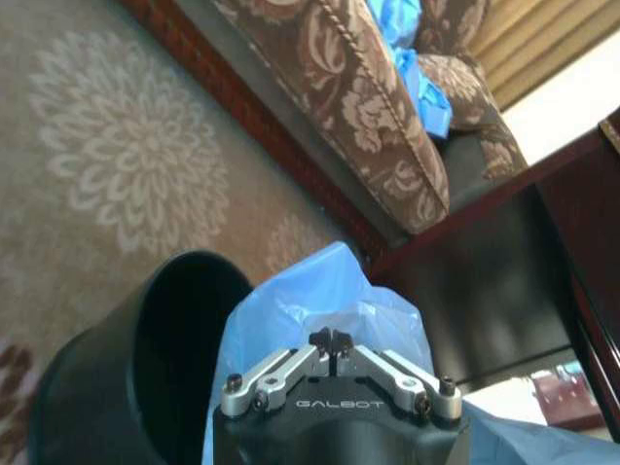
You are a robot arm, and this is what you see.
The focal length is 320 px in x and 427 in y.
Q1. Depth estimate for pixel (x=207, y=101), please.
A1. 94.5 cm.

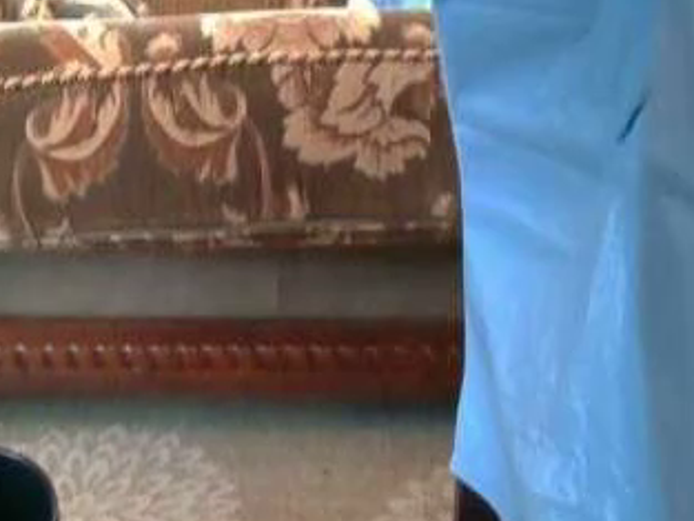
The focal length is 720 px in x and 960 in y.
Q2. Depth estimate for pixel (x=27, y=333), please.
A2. 100.5 cm.

